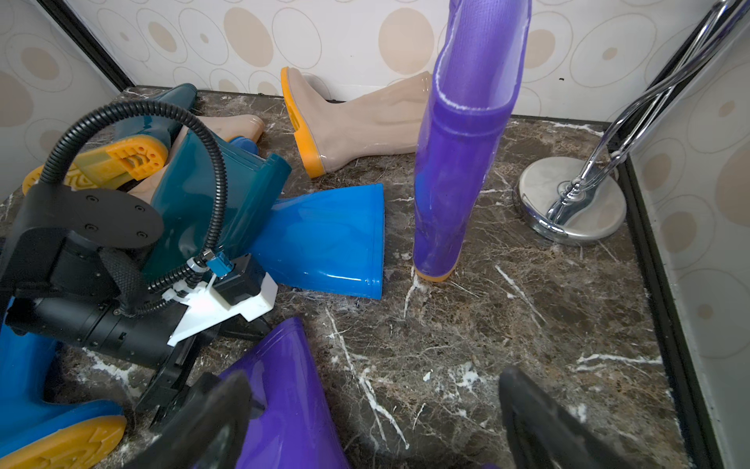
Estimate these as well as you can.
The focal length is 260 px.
Horizontal direction for moving the chrome hook stand at (571, 199) to the beige boot at (368, 126)? (left/right)
Answer in JSON.
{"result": "left"}
If the chrome hook stand at (571, 199) were slid to the beige boot at (368, 126), which way would it move in the image, down or up? Answer in JSON.
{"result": "up"}
